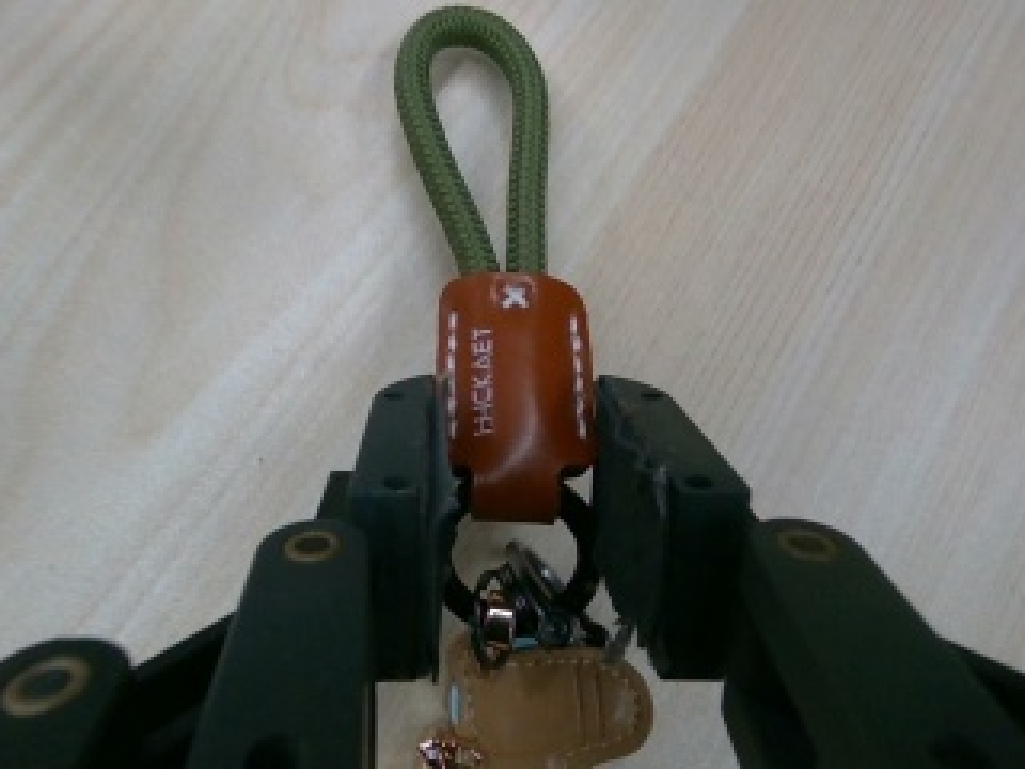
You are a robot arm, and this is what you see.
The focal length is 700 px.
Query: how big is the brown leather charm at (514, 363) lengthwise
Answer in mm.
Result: close to 35mm
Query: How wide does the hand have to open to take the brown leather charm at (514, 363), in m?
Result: Just about 0.021m.
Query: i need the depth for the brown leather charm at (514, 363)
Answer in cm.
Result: That's 9.7cm.
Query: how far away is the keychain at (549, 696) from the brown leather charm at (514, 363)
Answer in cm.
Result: Looks like 4.4cm.
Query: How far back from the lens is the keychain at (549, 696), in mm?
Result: It's roughly 89mm from the lens.
